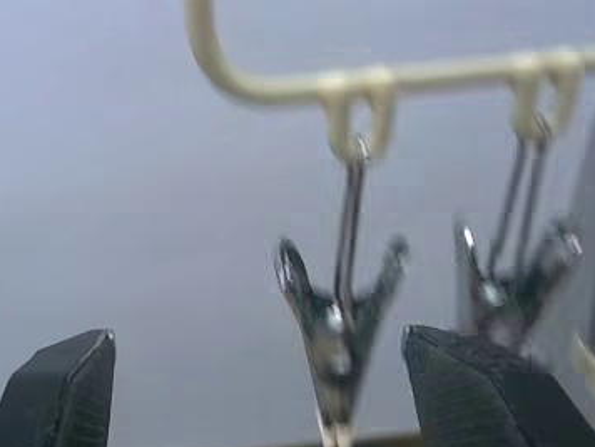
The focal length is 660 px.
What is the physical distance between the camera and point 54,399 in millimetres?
70

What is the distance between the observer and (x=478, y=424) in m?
0.080

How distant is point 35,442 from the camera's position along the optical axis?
0.064 metres

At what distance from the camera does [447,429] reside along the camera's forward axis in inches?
3.57

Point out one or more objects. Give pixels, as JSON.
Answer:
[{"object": "clip", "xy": [340, 328]}]

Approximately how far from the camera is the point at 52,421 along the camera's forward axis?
0.066 m
